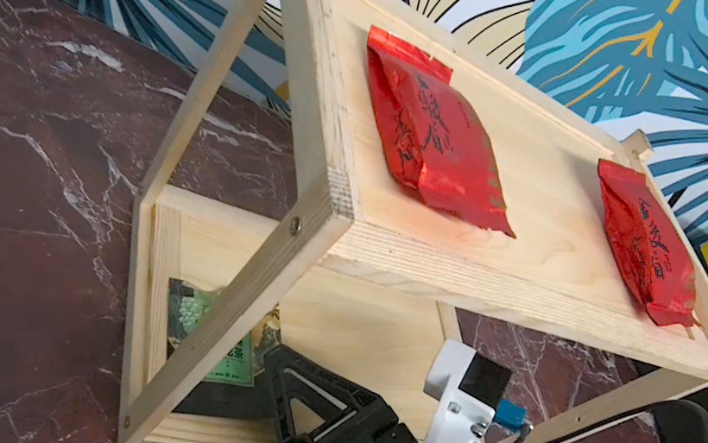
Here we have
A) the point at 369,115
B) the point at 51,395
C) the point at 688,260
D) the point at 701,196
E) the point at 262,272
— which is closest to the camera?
the point at 262,272

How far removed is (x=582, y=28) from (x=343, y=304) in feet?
1.164

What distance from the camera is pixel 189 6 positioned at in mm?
541

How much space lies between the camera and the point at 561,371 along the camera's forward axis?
66.2 centimetres

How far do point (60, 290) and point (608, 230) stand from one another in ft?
1.124

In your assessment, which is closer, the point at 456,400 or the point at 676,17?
the point at 456,400

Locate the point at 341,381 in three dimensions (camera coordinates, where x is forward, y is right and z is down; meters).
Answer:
(0.324, -0.008, 0.088)

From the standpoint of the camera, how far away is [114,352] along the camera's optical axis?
357 mm

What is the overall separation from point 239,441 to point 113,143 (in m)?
0.237

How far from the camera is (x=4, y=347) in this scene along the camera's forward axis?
1.045 feet

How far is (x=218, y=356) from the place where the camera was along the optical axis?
0.249 metres

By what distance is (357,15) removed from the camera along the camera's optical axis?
31.2 centimetres

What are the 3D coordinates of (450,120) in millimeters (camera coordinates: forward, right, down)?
(273, 43, -40)

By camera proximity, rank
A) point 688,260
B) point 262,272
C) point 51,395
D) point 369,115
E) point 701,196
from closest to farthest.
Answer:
point 262,272 < point 369,115 < point 51,395 < point 688,260 < point 701,196

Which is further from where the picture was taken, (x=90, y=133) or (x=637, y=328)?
(x=90, y=133)

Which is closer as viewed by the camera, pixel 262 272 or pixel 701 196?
pixel 262 272

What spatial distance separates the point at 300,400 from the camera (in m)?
0.352

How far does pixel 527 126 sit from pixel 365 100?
0.467 feet

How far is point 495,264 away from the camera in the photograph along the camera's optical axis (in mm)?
270

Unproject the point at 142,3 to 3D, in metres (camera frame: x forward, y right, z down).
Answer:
(0.534, -0.186, -0.173)

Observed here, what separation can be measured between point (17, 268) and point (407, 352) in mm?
300

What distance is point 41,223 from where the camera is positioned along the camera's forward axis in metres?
0.376

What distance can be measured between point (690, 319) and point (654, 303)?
0.034m
